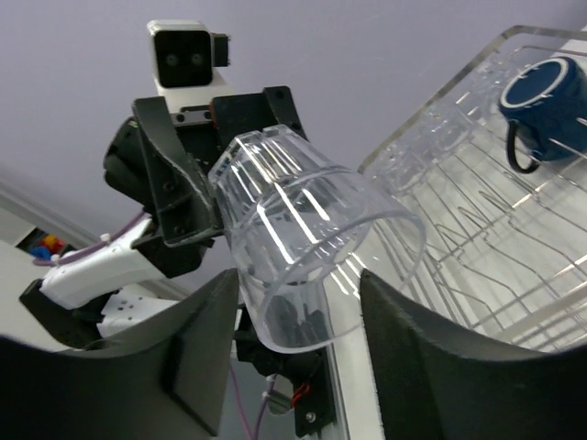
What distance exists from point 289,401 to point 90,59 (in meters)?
0.63

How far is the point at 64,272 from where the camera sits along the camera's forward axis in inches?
17.31

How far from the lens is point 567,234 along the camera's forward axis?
389mm

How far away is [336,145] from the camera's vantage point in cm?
68.0

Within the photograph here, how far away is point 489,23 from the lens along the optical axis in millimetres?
581

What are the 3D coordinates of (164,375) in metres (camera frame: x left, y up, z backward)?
(0.028, -0.031, -0.074)

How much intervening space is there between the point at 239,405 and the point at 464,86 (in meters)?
0.66

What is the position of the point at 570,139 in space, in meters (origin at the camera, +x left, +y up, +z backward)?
(-0.299, 0.095, -0.394)

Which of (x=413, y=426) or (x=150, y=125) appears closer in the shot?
(x=413, y=426)

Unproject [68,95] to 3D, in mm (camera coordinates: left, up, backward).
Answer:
(396, 222, -608)

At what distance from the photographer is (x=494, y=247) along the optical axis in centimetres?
45.1

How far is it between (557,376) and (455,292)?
1.483ft

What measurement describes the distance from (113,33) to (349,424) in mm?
671

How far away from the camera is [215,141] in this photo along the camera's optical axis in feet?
0.90

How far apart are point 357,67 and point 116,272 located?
0.49m

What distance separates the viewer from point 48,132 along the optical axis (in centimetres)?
64.0

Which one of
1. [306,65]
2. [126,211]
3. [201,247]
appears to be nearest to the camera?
[201,247]

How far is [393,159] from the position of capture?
584 millimetres

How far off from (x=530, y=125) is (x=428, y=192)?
0.726 ft

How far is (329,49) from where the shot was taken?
591 mm

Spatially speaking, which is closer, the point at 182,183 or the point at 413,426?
the point at 413,426

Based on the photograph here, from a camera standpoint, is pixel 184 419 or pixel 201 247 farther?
pixel 201 247

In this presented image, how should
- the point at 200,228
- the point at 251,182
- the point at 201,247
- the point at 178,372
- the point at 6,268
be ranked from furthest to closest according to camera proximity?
the point at 6,268
the point at 201,247
the point at 200,228
the point at 251,182
the point at 178,372
